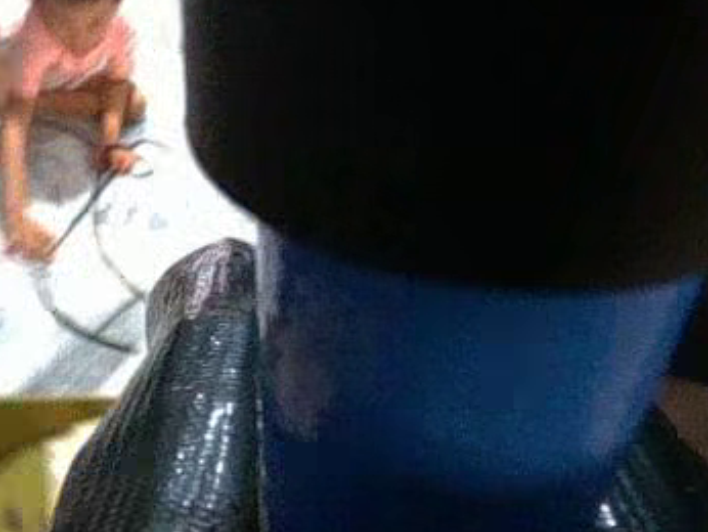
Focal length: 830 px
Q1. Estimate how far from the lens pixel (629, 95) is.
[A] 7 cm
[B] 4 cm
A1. B

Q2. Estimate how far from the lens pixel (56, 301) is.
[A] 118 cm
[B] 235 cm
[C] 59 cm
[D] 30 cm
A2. A

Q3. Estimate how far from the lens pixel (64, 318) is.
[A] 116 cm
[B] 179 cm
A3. A

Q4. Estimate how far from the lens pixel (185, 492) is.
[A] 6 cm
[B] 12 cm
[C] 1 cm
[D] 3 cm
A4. A

